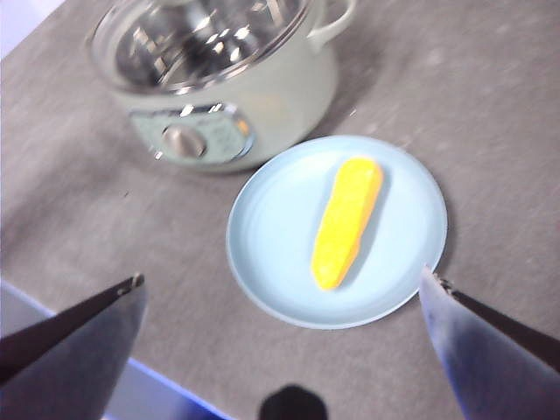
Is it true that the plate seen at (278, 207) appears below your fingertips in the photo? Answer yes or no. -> no
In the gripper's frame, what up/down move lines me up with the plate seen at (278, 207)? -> 2.9 in down
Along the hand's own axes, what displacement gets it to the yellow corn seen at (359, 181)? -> 2.6 in to the right; 1.3 in down; 9.0 in forward
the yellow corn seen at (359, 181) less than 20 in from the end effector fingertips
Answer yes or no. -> yes
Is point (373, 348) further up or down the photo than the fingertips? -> down
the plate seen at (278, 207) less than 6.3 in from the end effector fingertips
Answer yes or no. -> no
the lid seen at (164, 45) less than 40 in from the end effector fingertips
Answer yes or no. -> yes
